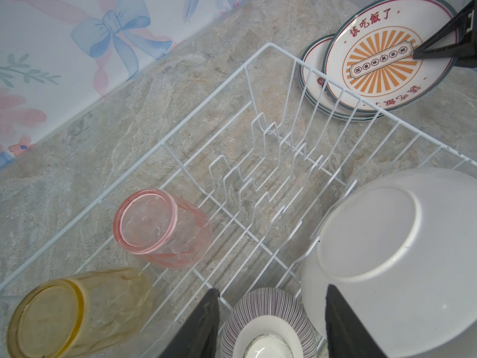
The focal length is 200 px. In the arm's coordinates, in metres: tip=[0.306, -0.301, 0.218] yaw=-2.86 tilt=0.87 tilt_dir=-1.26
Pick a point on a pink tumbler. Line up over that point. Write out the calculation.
Pink tumbler: pixel (162, 229)
Spot straight below the gripper: (271, 283)
Error right in the picture ≈ -0.106 m
Error up in the picture ≈ 0.050 m
Picture right, in the arm's axes = (cos(yaw), sin(yaw)) = (cos(-2.86), sin(-2.86)) = (-0.961, -0.278)
Picture up, in the arm's axes = (-sin(yaw), cos(yaw)) = (0.278, -0.961)
Move = error right * picture right + error up * picture up = -0.106 * (-0.961, -0.278) + 0.050 * (0.278, -0.961) = (0.116, -0.019) m
Goal = tip + move = (0.306, -0.301) + (0.116, -0.019) = (0.422, -0.320) m
Length of the move = sqrt(0.116^2 + (-0.019)^2) = 0.118 m
Lined up before moving (within 0.02 m)? 0.118 >= 0.02, so no
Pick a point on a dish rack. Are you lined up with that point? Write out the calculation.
Dish rack: pixel (257, 157)
Spot straight below the gripper: (271, 283)
Error right in the picture ≈ -0.021 m
Error up in the picture ≈ 0.188 m
Picture right, in the arm's axes = (cos(yaw), sin(yaw)) = (cos(-2.86), sin(-2.86)) = (-0.961, -0.278)
Picture up, in the arm's axes = (-sin(yaw), cos(yaw)) = (0.278, -0.961)
Move = error right * picture right + error up * picture up = -0.021 * (-0.961, -0.278) + 0.188 * (0.278, -0.961) = (0.072, -0.175) m
Goal = tip + move = (0.306, -0.301) + (0.072, -0.175) = (0.378, -0.476) m
Length of the move = sqrt(0.072^2 + (-0.175)^2) = 0.189 m
Lined up (within 0.02 m)? 0.189 >= 0.02, so no
